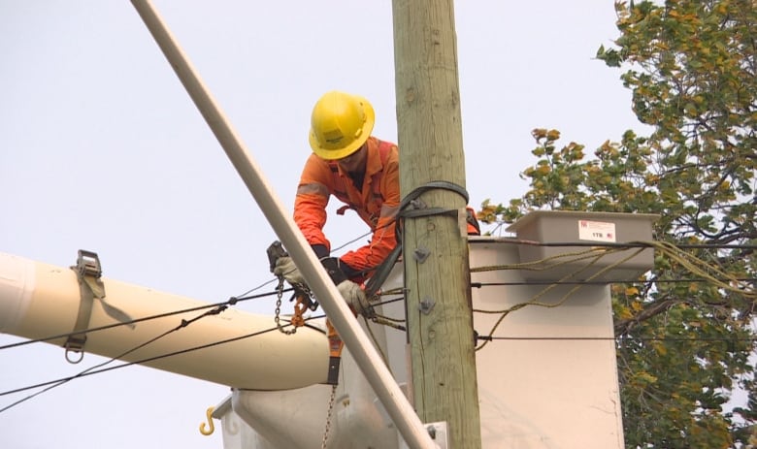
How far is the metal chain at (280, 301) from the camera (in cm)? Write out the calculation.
Endpoints: (277, 279), (293, 333)
True size: about 31.0 cm
Size in the image = sqrt((293 - 277)^2 + (333 - 279)^2) = 56 px
Focal length: about 2320 px
Distance = focal length * true size / size in the image = 2320 * 31.0 / 56 = 1284.3 cm
